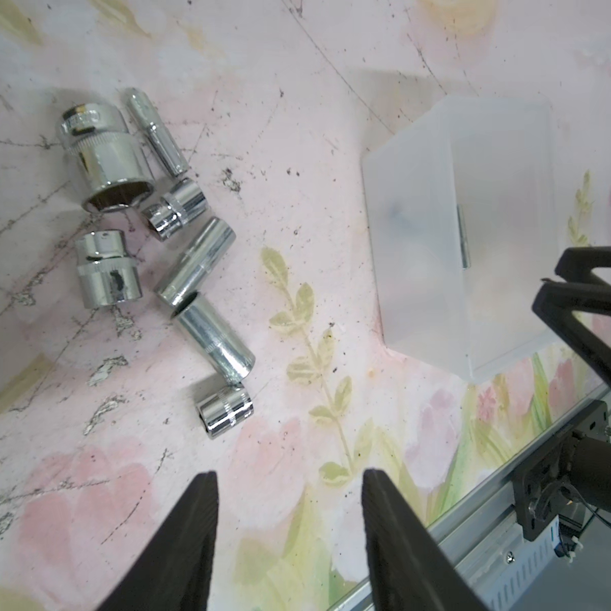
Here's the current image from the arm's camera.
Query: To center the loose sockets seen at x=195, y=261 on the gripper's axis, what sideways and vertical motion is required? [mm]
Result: The gripper should go 46 mm to the left and 27 mm up.
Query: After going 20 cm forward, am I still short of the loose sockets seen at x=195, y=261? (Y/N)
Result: N
